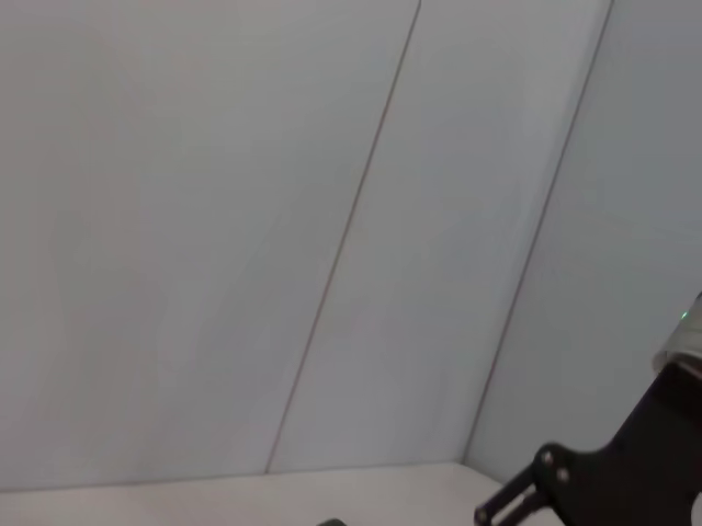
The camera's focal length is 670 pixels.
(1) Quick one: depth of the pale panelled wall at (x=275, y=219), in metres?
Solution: 0.535
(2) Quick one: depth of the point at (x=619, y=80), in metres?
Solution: 0.854
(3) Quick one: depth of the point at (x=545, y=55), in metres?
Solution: 0.780
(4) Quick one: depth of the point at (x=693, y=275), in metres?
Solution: 0.783
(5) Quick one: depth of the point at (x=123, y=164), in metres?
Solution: 0.428
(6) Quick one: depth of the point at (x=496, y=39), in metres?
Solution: 0.699
